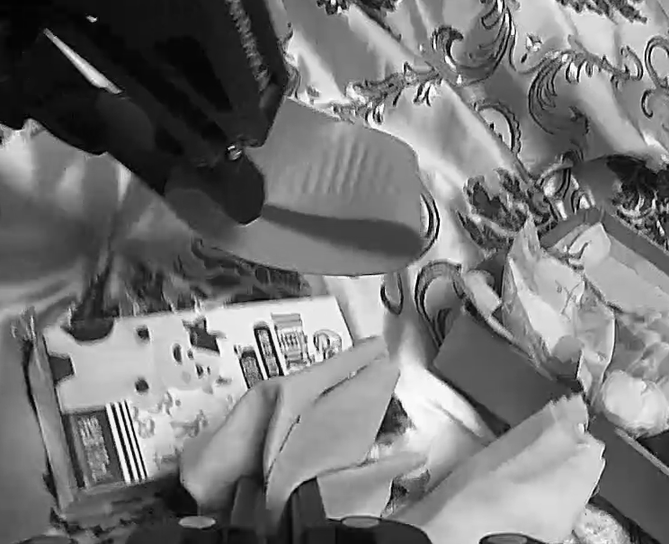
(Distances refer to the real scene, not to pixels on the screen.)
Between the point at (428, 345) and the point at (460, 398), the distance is 3 centimetres.
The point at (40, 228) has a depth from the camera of 23 centimetres.
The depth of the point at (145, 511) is 19 centimetres.
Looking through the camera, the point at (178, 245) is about 26 centimetres away.
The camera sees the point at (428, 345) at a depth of 34 centimetres.
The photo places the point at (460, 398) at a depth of 33 centimetres.
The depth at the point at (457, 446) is 31 centimetres.
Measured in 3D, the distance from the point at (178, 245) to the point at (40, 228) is 6 centimetres.
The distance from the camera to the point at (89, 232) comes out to 24 centimetres.
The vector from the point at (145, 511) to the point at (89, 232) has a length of 11 centimetres.
